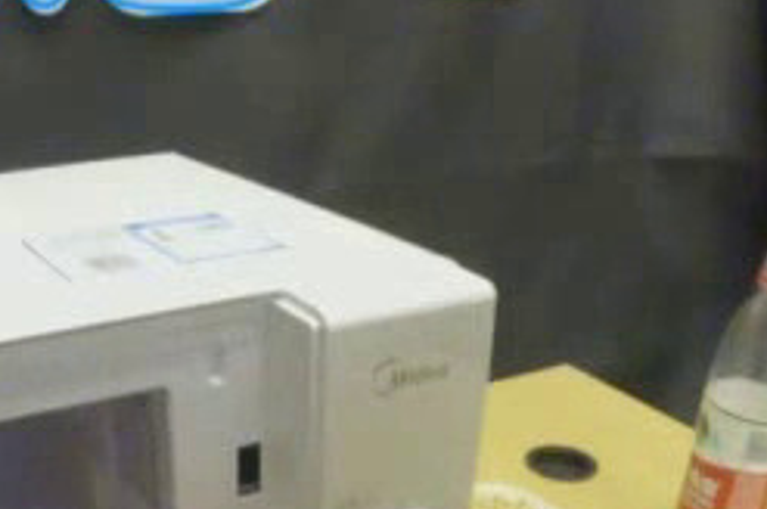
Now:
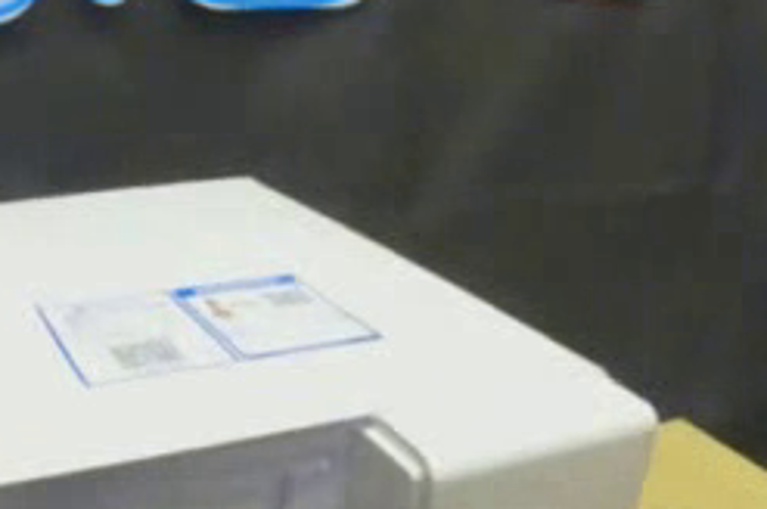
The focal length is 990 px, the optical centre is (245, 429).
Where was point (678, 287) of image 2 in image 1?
[559, 249]
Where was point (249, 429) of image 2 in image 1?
[188, 302]
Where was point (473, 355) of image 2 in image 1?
[360, 256]
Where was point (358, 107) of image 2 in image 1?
[266, 97]
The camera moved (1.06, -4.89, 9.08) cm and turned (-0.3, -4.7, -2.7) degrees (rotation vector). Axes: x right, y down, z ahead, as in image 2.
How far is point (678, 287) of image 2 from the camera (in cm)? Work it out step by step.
Same point in image 1: (559, 249)
Lens distortion: too large to triangulate
Depth ~ 83.6 cm
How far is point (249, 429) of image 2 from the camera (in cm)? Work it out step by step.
Same point in image 1: (188, 302)
Lens distortion: too large to triangulate
Depth ~ 22.5 cm
